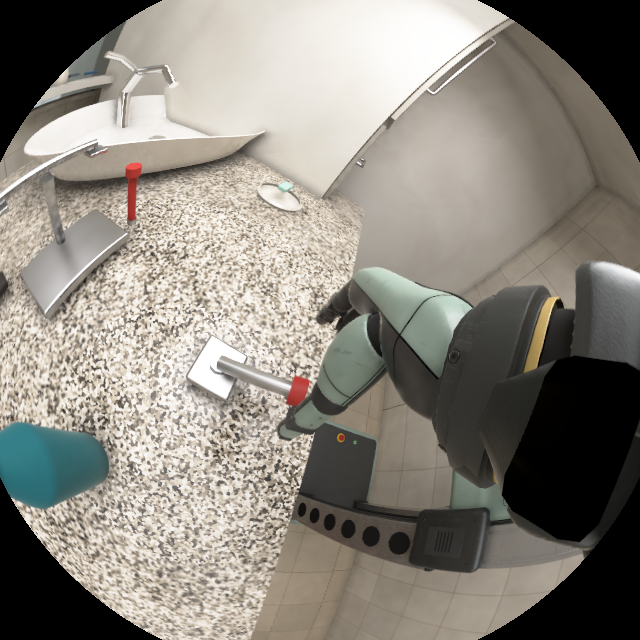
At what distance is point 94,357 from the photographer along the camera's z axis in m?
0.16

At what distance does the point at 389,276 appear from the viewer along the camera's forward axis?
106mm

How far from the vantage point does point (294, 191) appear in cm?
66.0

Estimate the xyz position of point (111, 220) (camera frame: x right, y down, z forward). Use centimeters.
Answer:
(-37.2, -17.7, 22.3)

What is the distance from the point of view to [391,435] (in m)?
1.34

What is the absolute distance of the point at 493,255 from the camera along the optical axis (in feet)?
3.75

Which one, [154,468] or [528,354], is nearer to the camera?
[528,354]

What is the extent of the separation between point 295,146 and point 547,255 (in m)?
1.61

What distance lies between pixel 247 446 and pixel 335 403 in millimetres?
208

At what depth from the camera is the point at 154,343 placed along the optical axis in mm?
228

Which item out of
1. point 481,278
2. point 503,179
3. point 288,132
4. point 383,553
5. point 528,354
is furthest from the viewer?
point 481,278

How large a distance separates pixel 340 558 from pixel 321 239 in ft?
5.76

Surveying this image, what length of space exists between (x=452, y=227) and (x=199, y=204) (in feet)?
4.58

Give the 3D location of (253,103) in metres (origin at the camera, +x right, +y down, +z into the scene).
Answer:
(-0.243, -0.792, 0.472)

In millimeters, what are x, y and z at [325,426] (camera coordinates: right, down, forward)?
(27, 525, 972)

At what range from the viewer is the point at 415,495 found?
86.7cm

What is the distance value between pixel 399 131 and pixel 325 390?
4.438 feet

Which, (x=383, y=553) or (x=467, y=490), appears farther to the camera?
(x=383, y=553)

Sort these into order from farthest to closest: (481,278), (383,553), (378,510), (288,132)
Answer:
(481,278), (378,510), (288,132), (383,553)

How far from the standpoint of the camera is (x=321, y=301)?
449 mm

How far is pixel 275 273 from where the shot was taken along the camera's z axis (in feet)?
1.36

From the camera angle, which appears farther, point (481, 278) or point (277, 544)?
point (481, 278)

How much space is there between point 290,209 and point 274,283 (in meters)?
0.29
